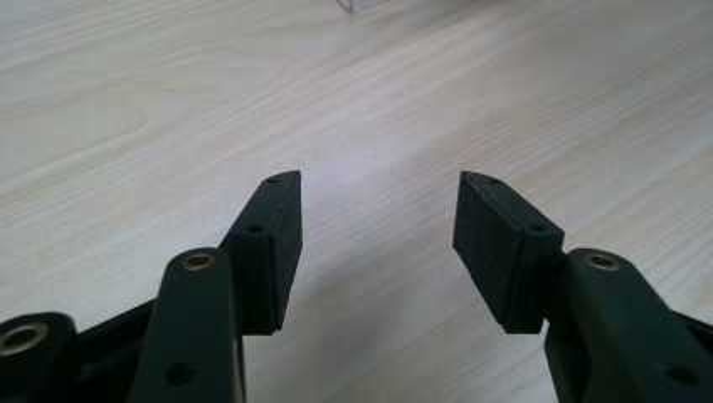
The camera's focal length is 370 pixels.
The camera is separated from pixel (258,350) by 11cm.
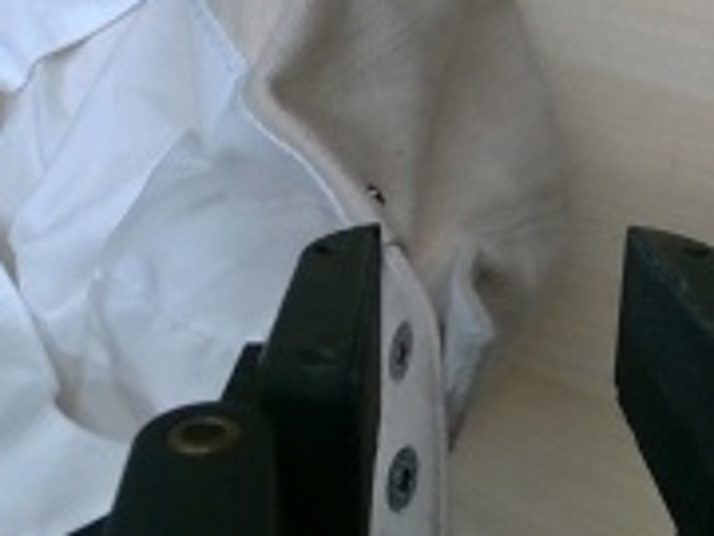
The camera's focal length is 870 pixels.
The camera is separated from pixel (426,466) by 10cm.
